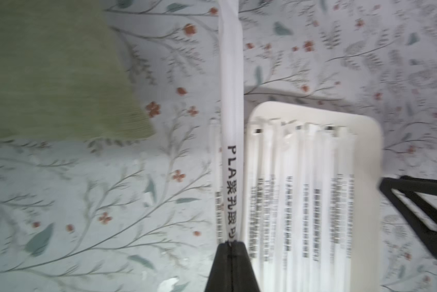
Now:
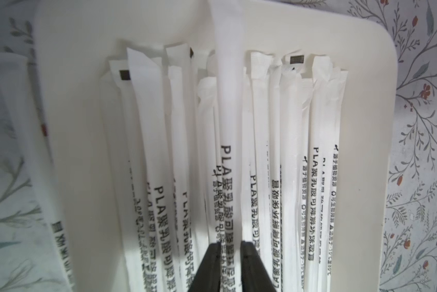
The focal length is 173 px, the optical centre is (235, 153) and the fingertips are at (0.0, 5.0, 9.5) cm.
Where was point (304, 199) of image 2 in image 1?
[332, 203]
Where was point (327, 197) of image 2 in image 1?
[346, 205]
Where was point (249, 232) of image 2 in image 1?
[301, 215]
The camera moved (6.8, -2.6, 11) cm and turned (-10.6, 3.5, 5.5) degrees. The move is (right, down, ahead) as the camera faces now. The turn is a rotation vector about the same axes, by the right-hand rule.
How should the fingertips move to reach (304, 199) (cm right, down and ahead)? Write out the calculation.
Same point in image 1: (332, 203)
Lens distortion: small
Corrected for the turn = (332, 203) rotated by (10.6, -3.5, -5.5) degrees = (318, 160)
Disparity in y = 160 - 199 = -39 px
Pixels from centre = 160 - 153 = 7 px
Depth = (focal length * move down - pixels from centre * move ahead) / disparity = (173 * (-2.6) - 7 * 11) / (-39) = (-449.8 - 77) / (-39) = -526.8 / (-39) = 13.5 cm
Right of the camera: about 5.4 cm
Down from the camera: about 3.3 cm
From the fingertips = (right, down, depth) - fingertips = (5.4, 3.3, 13.5) - (0.0, 5.0, 9.5) = (5.4, -1.7, 4.0) cm
Would closing now pinch that exact spot? no
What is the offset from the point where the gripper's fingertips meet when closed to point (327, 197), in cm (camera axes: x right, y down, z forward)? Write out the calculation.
Same point in image 1: (346, 205)
Lens distortion: small, but non-square pixels can throw off triangulation
Depth: about 14.4 cm
Right of the camera: about 7.7 cm
Down from the camera: about 3.4 cm
From the fingertips = (right, down, depth) - fingertips = (7.7, 3.4, 14.4) - (0.0, 5.0, 9.5) = (7.7, -1.6, 4.9) cm
Would closing now pinch that exact spot? no
